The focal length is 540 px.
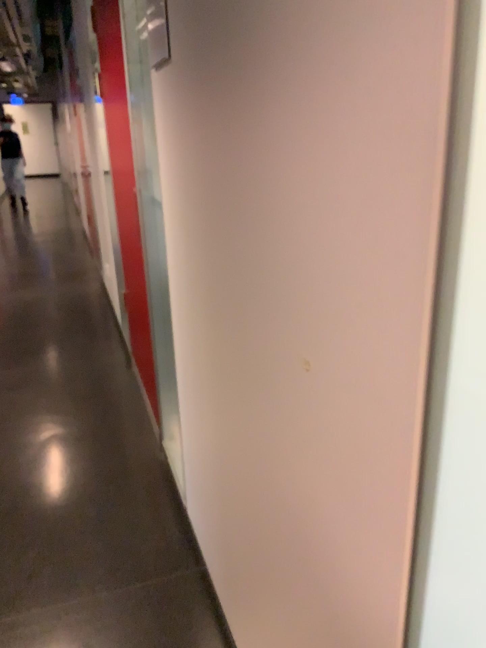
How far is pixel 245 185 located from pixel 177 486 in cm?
163

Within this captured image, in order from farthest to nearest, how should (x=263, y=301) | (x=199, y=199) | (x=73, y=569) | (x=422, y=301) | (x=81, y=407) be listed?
(x=81, y=407)
(x=73, y=569)
(x=199, y=199)
(x=263, y=301)
(x=422, y=301)

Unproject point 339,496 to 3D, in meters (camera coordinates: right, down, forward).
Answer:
(0.12, 0.22, 0.66)

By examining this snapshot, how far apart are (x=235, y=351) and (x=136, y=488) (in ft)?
4.49

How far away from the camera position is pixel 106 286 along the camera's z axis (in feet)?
16.0

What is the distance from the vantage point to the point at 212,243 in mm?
1077

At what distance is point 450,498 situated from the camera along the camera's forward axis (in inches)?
18.0

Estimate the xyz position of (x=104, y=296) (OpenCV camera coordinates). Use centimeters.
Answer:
(-122, -18, 480)

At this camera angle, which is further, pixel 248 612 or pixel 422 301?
pixel 248 612

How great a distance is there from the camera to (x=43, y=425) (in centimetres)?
267

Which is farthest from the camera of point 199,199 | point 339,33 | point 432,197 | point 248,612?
point 248,612

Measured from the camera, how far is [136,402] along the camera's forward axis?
2857mm

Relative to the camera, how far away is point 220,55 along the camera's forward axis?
881 mm

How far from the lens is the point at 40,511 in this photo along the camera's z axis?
2.06 meters

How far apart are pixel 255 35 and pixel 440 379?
1.74 feet

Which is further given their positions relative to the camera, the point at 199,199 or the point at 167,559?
the point at 167,559

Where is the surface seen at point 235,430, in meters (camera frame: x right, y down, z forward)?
(-0.01, 0.23, 1.11)

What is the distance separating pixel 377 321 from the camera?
1.73 ft

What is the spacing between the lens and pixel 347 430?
62cm

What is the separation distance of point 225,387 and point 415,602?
2.13 feet

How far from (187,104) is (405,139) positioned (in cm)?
80

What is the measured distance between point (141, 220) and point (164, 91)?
832mm

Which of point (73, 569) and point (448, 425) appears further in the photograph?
point (73, 569)
